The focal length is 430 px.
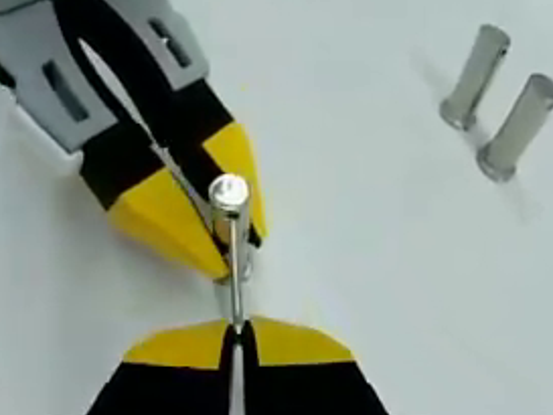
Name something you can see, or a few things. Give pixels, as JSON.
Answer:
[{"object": "thin cotter pin", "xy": [240, 286]}]

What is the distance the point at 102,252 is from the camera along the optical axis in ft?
0.61

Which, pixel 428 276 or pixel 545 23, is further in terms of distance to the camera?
pixel 545 23

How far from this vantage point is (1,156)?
20.6 cm

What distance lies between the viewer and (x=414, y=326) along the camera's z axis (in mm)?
181

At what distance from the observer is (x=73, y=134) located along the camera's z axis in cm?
13.0

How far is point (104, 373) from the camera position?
0.518ft

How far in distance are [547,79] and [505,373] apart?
14.2cm

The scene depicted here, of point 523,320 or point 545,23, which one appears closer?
point 523,320

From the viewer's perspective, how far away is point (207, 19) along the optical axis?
284 millimetres

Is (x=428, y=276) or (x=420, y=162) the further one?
(x=420, y=162)

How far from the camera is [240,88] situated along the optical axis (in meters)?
0.25

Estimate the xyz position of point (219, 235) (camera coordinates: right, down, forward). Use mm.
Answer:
(-20, 10, 151)

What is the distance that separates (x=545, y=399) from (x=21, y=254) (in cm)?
26.0

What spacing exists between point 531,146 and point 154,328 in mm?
244

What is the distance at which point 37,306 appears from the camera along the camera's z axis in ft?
0.55

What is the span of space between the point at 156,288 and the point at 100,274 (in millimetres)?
27

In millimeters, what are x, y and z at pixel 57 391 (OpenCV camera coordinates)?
(-86, 81, 150)
